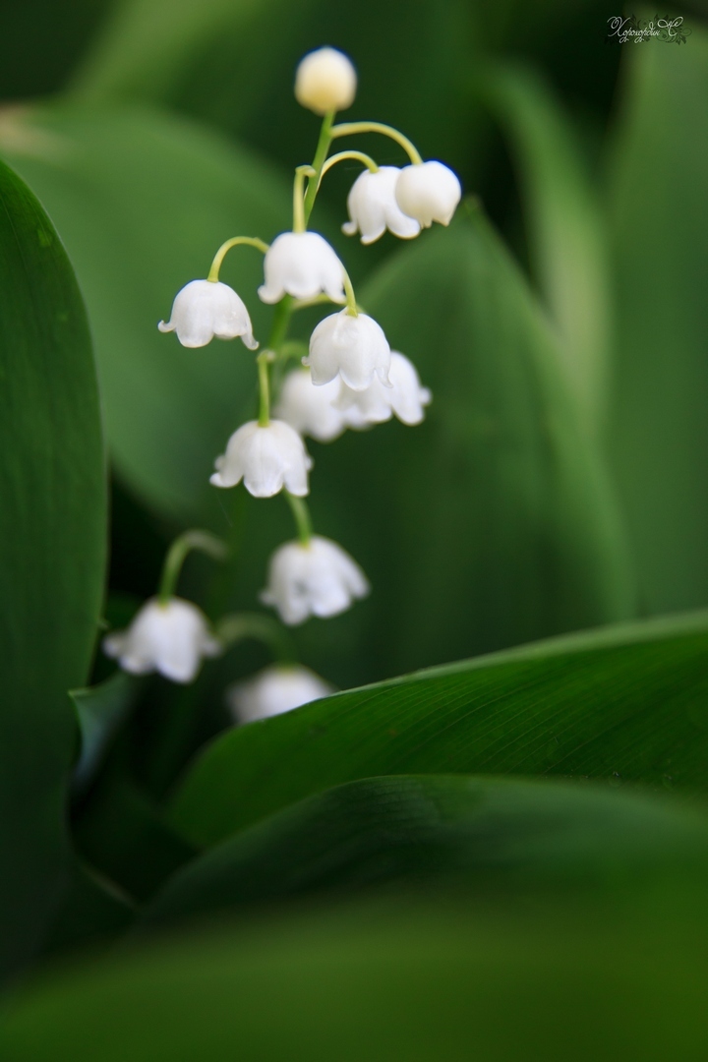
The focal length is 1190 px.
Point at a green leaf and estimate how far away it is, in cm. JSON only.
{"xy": [462, 480], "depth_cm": 11.7}
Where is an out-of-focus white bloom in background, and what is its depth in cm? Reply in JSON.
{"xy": [163, 640], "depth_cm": 10.4}
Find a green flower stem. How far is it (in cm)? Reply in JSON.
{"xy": [319, 162], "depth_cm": 9.1}
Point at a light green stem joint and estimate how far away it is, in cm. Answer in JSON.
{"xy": [181, 555], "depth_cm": 10.7}
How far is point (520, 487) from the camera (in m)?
0.116
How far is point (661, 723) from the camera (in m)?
0.088
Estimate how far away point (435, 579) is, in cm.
12.0
